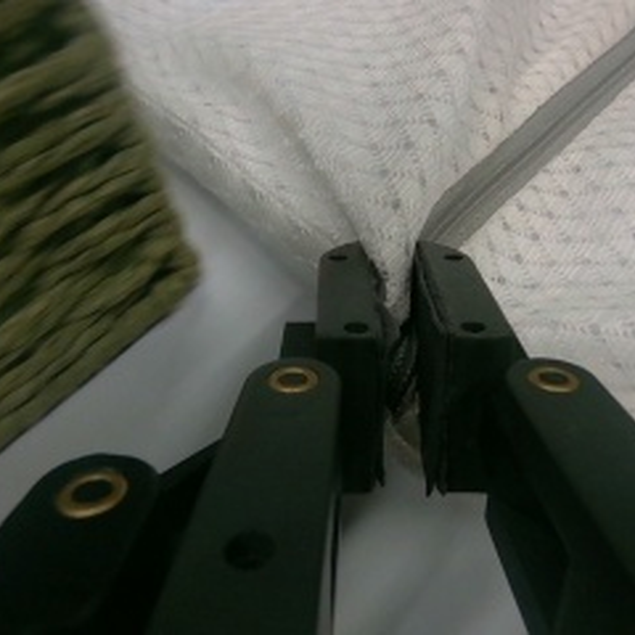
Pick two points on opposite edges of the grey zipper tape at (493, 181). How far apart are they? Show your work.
Real size ≈ 1.1 cm
Edge pixels: (550, 101), (579, 132)
Size in pixels = √((579 − 550)² + (132 − 101)²) = 42 px
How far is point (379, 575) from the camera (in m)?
0.104
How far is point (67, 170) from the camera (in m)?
0.080
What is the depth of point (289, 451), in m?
0.063
